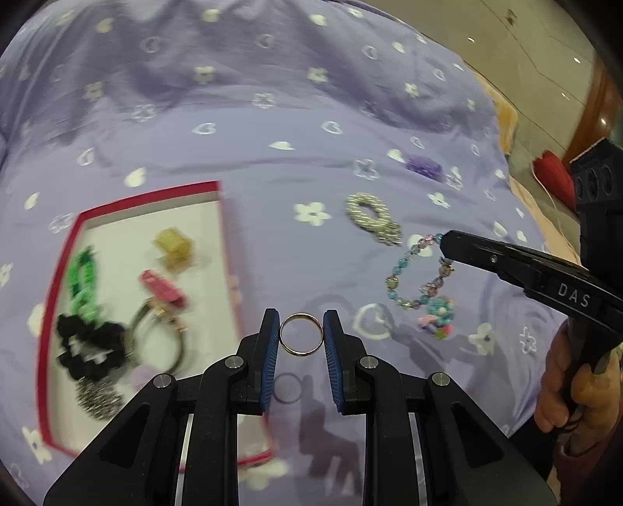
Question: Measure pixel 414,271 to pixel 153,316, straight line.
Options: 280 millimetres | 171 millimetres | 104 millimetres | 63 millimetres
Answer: 280 millimetres

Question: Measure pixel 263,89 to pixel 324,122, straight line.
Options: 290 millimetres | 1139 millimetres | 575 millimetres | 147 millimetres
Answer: 147 millimetres

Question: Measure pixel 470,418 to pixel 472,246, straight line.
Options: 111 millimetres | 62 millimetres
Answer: 111 millimetres

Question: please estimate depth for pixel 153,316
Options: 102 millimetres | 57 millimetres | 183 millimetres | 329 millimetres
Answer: 183 millimetres

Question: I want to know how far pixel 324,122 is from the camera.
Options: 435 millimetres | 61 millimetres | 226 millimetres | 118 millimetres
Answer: 435 millimetres

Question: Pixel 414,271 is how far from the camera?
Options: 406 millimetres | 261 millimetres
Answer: 261 millimetres

